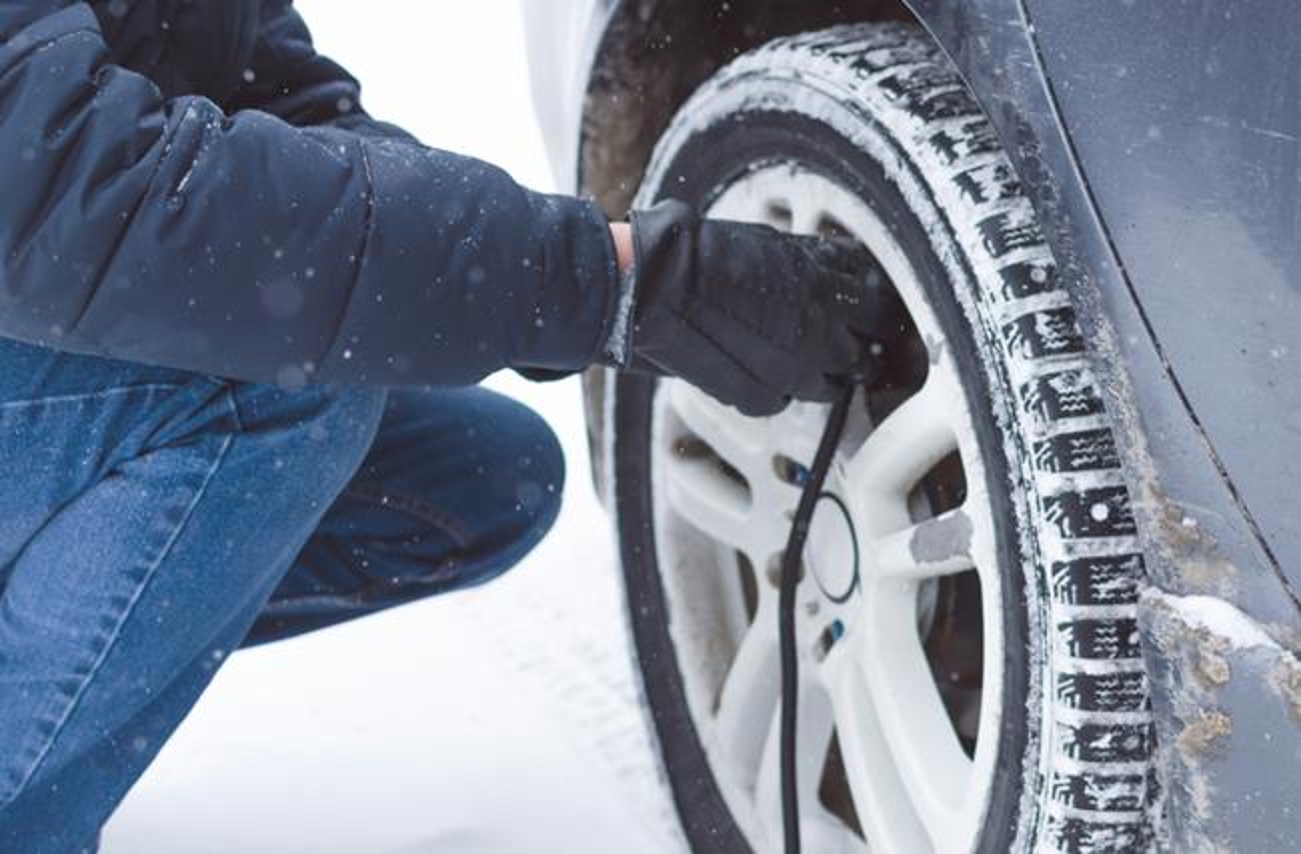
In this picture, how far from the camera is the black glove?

The black glove sits about 1.36 m away.

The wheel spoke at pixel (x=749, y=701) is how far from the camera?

1.57 m, roughly.

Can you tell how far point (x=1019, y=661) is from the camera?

Point (x=1019, y=661) sits about 1.23 m away.

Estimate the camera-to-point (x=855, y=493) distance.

The camera is 1.41 m from point (x=855, y=493).

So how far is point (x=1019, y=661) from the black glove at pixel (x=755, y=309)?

~0.26 m

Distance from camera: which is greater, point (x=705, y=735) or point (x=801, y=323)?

Point (x=705, y=735) is further away.

